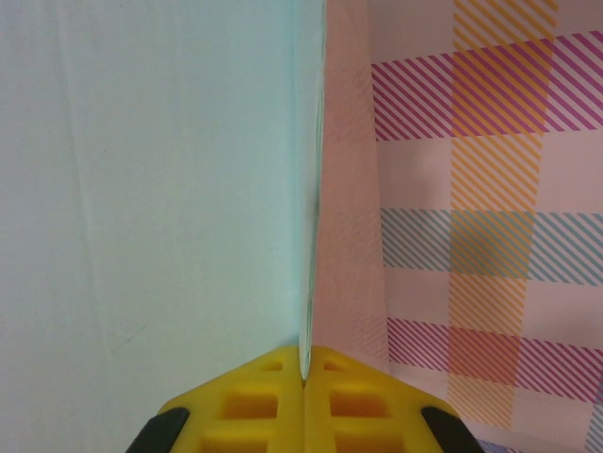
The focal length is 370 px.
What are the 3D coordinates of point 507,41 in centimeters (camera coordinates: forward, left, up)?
(35.5, -20.4, 18.1)

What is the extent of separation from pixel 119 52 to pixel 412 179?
1.316ft

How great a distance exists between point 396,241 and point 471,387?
0.835 feet

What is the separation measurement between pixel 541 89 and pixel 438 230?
0.605ft

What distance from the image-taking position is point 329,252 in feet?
1.046

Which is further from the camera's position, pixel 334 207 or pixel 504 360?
pixel 504 360

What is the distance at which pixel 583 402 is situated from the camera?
0.476m

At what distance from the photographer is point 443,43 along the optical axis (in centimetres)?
37.8

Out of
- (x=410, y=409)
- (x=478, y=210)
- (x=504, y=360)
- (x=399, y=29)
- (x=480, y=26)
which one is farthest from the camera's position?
(x=504, y=360)

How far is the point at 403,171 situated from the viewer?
45.1 cm

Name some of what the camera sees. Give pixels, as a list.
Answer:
- paper box [141, 190]

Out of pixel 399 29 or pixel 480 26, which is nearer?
pixel 480 26

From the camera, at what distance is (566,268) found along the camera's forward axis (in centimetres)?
41.7

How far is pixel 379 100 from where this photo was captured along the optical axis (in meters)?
0.429

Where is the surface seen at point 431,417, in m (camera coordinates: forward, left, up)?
(0.061, -0.022, -0.031)

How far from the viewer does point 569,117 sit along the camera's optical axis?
360 millimetres

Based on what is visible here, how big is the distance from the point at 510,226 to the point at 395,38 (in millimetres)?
247

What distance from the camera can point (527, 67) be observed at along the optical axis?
357mm
